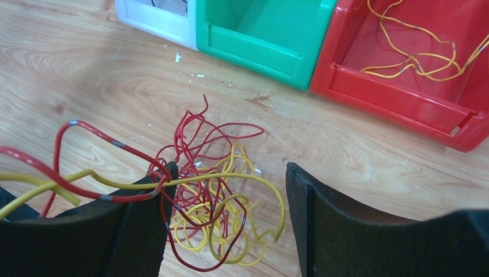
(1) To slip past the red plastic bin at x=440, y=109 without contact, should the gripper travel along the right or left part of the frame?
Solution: left
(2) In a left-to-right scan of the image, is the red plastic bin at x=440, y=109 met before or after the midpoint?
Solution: after
